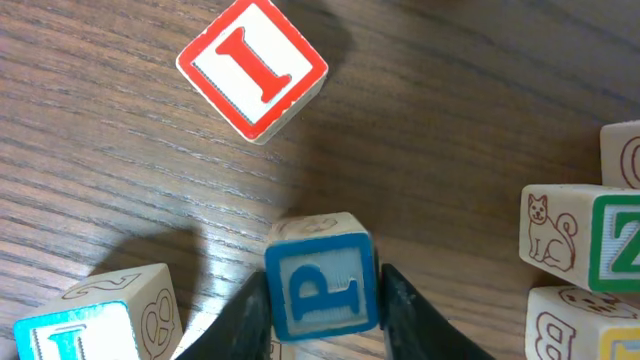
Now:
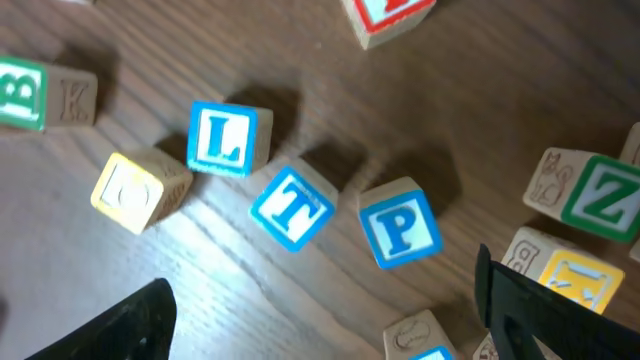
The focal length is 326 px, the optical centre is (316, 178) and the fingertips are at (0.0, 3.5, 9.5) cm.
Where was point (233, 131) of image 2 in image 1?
[102, 340]
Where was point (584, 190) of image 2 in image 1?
[603, 243]
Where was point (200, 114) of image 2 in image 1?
[35, 335]
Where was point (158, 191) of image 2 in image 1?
out of view
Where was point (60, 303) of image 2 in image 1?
out of view
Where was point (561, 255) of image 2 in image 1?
[610, 334]
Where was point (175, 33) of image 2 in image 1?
out of view
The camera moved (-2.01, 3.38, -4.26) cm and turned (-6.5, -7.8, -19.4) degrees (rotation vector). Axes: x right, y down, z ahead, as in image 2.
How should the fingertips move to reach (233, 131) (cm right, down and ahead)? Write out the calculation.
Match in image 1: (102, 340)
Lens distortion: small
With the camera's turn undone = (102, 340) rotated by (6.5, 7.8, 19.4) degrees = (136, 223)
Disparity in x = 136 - 233 = -97 px
Pixels from centre = 136 - 316 = -180 px
Depth = (focal length · move right - pixels from centre · move ahead) / disparity = (326 · (-2.01) - (-180) · (-4.26)) / (-97) = (-655.26 - 766.8) / (-97) = -1422.06 / (-97) = 14.7 cm
Right of the camera = (x - centre x) · depth / focal length = (233 - 316) · 14.7 / 326 = -3.7 cm
Down from the camera = (y - centre y) · depth / focal length = (131 - 178) · 14.7 / 326 = -2.1 cm
From the fingertips = (right, down, depth) - fingertips = (-3.7, -2.1, 14.7) - (0.0, 3.5, 9.5) = (-3.7, -5.6, 5.2) cm
Between the fingers? no
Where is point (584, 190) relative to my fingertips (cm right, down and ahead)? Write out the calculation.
Match in image 1: (603, 243)
Lens distortion: small
With the camera's turn undone = (603, 243) rotated by (6.5, 7.8, 19.4) degrees = (642, 320)
Disparity in y = 320 - 190 = 130 px
Pixels from centre = 320 - 178 = 142 px
Depth = (focal length · move down - pixels from centre · move ahead) / disparity = (326 · 3.38 - 142 · (-4.26)) / 130 = (1101.88 - (-604.92)) / 130 = 1706.8 / 130 = 13.1 cm
Right of the camera = (x - centre x) · depth / focal length = (584 - 316) · 13.1 / 326 = 10.8 cm
Down from the camera = (y - centre y) · depth / focal length = (190 - 178) · 13.1 / 326 = 0.5 cm
From the fingertips = (right, down, depth) - fingertips = (10.8, 0.5, 13.1) - (0.0, 3.5, 9.5) = (10.8, -3.0, 3.6) cm
Between the fingers? no
